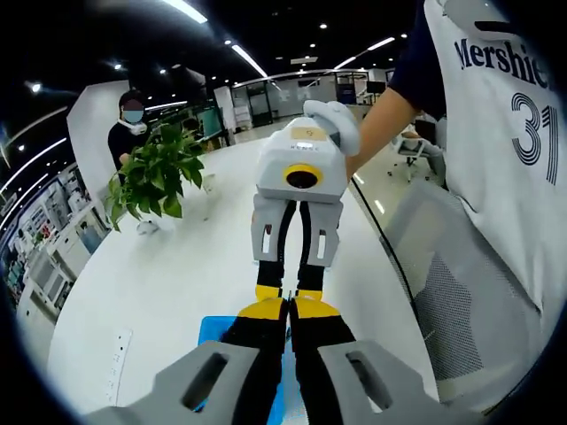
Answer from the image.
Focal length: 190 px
Q1. how far away is the potted plant at (155, 173) from the camera in this shot
Round it. Answer in a sentence.
A1. The distance from the camera to the potted plant at (155, 173) comes out to 16in.

Q2. Quick check: how far is the potted plant at (155, 173) from the spot at (289, 367)? Round it. Answer in a sentence.
A2. The real-world distance between the potted plant at (155, 173) and the spot at (289, 367) is approximately 20in.

Q3. What's the distance to the spot at (283, 234) from the camera position? Round it. Tell me briefly.
A3. The spot at (283, 234) appears at a camera distance of 7in.

Q4. Where along the depth axis is the spot at (239, 90), counting from the camera? Round it. Tell me briefly.
A4. The camera is separated from the spot at (239, 90) by 202in.

Q5. Give me the depth of the spot at (208, 195). Round it. Answer in a sentence.
A5. Relative to the camera, the spot at (208, 195) sits at a depth of 29in.

Q6. What's the camera's distance to the spot at (327, 192)? Round it. Answer in a sentence.
A6. The z-distance from the camera to the spot at (327, 192) is 6in.

Q7. The spot at (163, 266) is how far from the camera? Round it. Tell me briefly.
A7. Measured from the camera, the spot at (163, 266) is 17in away.

